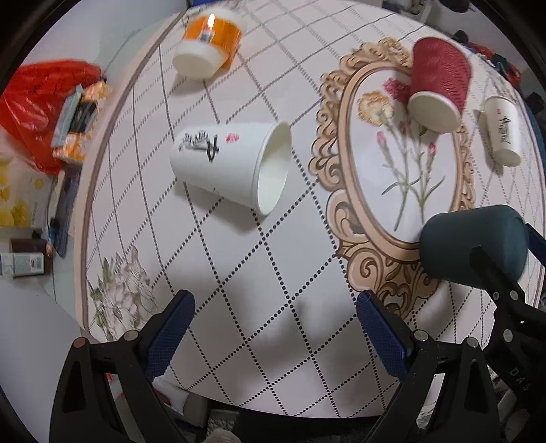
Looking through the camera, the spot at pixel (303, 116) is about 18.8 centimetres away.
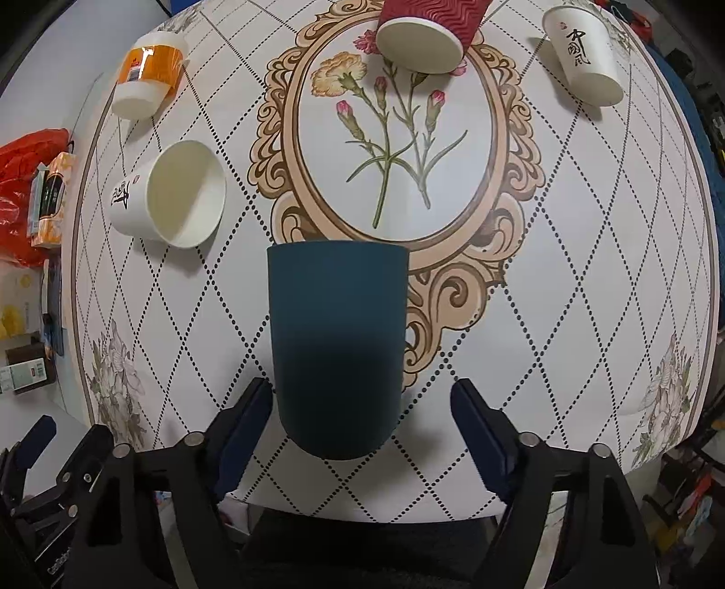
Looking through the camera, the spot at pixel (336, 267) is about 10.4 centimetres away.
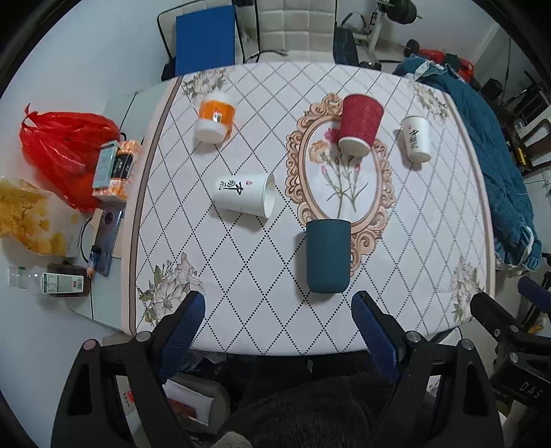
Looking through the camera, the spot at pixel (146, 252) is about 35.8 centimetres away.
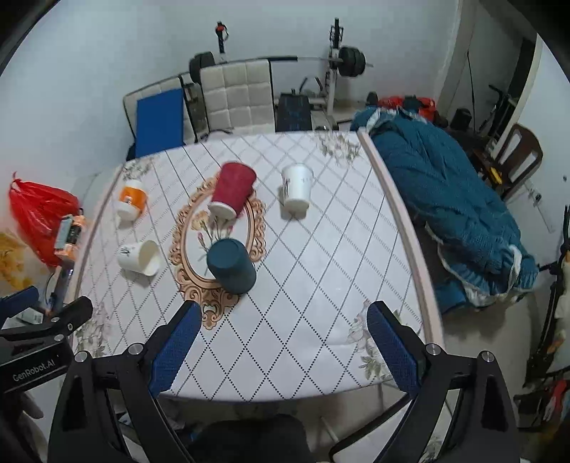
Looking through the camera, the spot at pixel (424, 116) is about 161.1 centimetres away.
